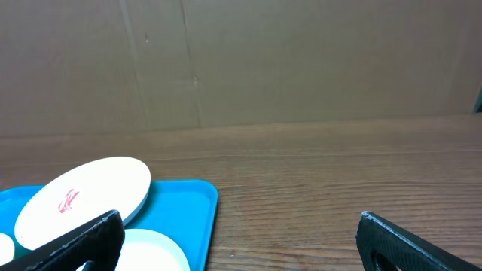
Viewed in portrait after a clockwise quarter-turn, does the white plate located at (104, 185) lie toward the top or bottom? top
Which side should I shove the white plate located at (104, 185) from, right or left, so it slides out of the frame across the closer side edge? right
